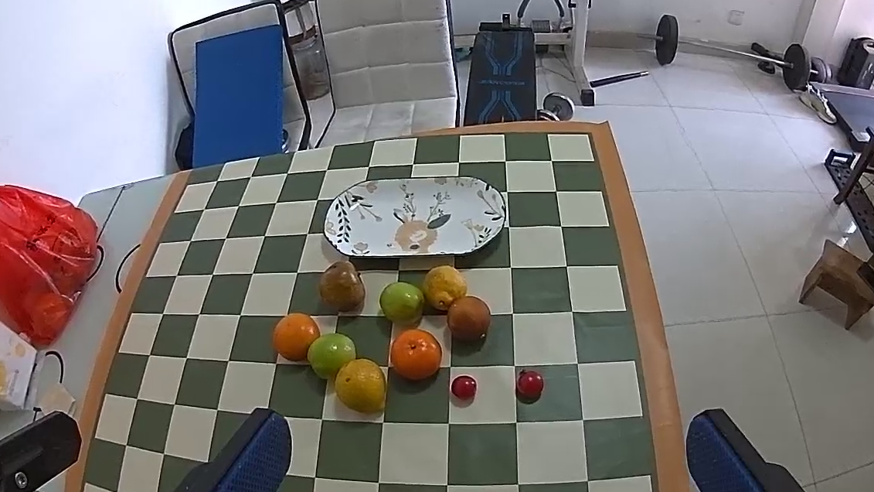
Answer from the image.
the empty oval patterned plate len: 28.4 cm
